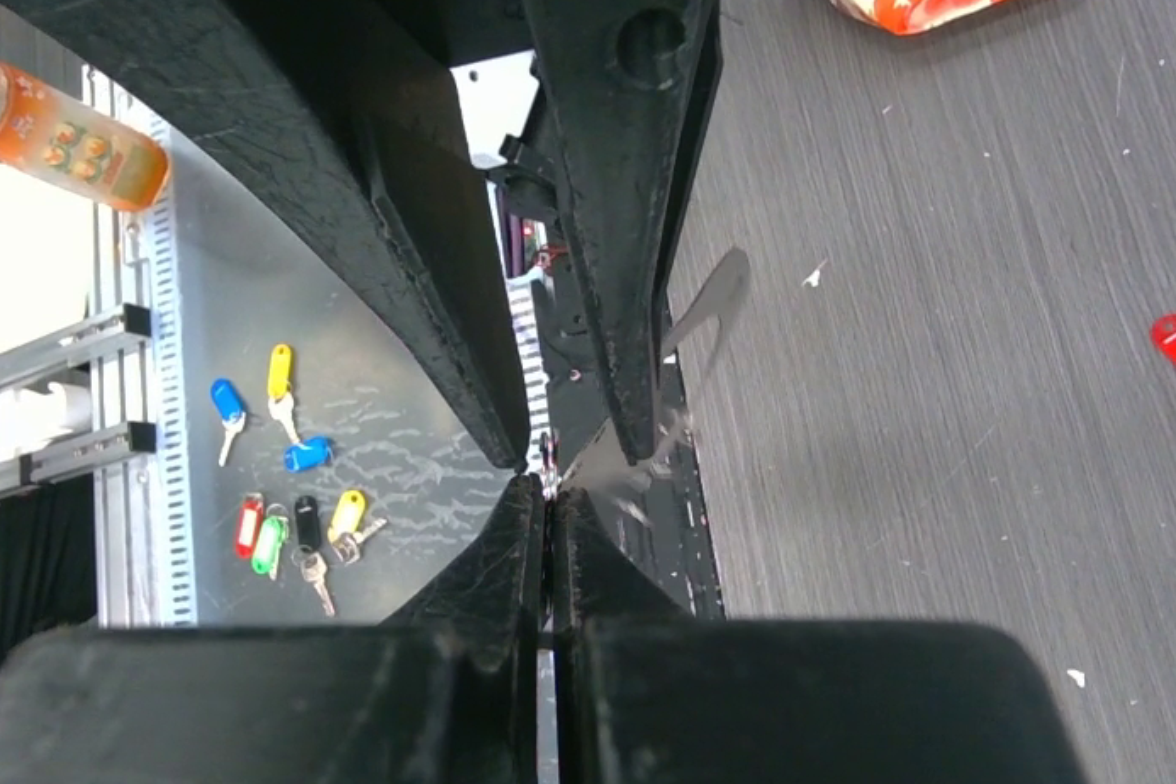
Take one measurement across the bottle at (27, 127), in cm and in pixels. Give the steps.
Real span ≈ 7.4 cm
Endpoints: (9, 164), (49, 86)
Apparent span = √((49 - 9)² + (164 - 86)²) = 88 px
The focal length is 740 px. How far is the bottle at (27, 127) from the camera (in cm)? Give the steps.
Distance = focal length · real span / apparent span = 740 · 7.4 / 88 = 62.2 cm
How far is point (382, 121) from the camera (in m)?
0.10
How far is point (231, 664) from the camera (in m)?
0.03
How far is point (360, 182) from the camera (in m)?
0.10
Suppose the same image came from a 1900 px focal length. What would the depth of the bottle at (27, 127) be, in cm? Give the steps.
Distance = focal length · real span / apparent span = 1900 · 7.4 / 88 = 159.8 cm
